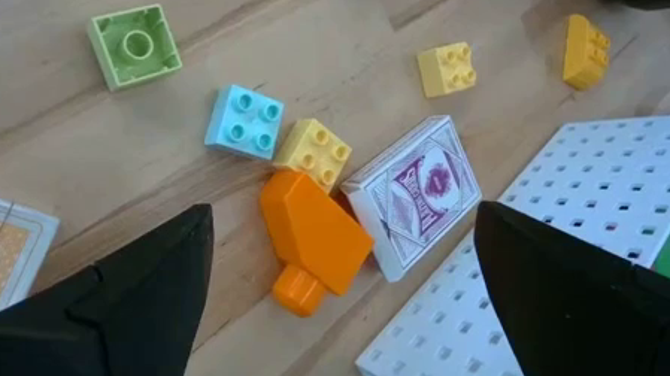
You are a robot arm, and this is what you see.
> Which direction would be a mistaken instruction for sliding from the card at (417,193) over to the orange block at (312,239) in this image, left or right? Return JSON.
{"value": "right"}
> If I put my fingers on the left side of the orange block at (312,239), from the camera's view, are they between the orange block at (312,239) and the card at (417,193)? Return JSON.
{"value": "no"}
